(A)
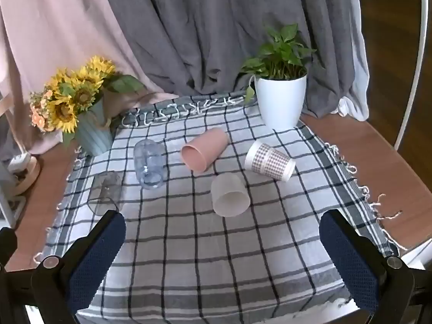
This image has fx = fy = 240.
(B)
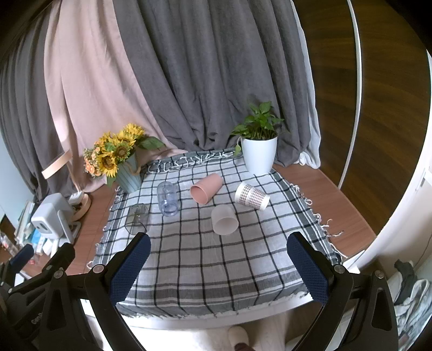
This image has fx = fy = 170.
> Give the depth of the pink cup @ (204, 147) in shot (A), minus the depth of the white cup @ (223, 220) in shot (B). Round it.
9 cm
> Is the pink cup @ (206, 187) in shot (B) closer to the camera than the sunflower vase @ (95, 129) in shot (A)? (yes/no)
yes
